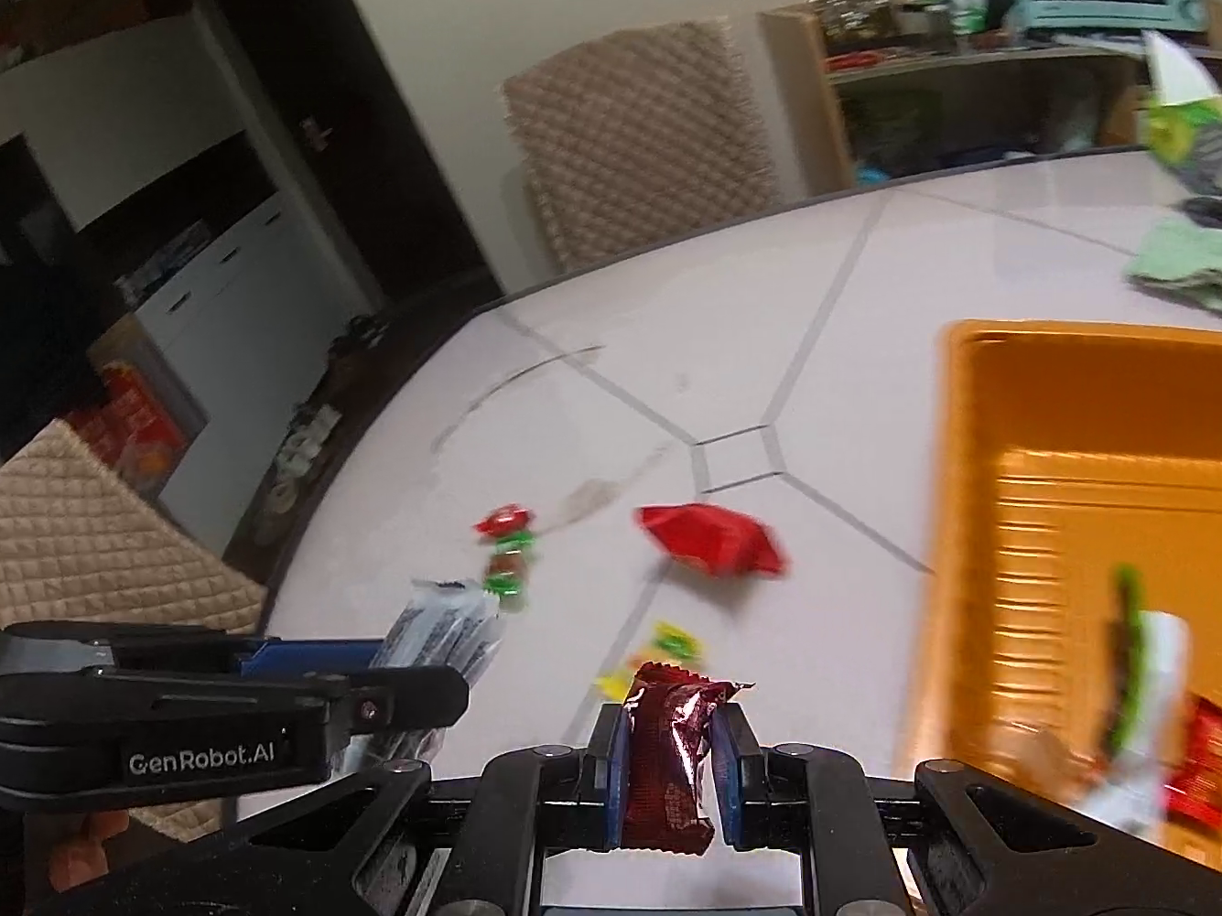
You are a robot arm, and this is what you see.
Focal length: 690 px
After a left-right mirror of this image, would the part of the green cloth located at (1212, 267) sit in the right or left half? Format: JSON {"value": "left"}
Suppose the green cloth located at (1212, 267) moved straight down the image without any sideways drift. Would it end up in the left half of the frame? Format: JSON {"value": "no"}
